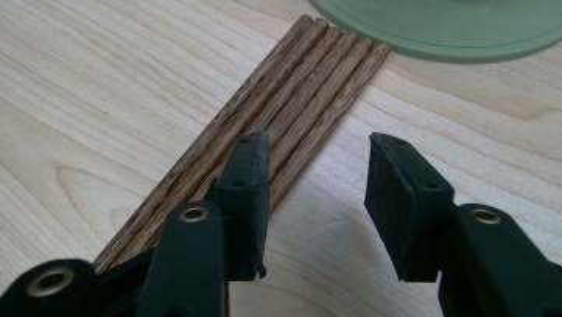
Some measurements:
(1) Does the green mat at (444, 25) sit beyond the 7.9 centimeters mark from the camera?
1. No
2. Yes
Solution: 2. Yes
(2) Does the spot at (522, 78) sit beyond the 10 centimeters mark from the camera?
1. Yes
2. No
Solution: 1. Yes
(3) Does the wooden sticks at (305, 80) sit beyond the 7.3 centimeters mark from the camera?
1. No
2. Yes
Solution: 2. Yes
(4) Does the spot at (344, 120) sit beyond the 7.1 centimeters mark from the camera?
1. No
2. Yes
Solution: 2. Yes
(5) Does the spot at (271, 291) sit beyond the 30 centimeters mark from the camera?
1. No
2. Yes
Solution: 1. No
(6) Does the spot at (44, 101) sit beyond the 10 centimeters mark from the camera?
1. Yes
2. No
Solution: 1. Yes
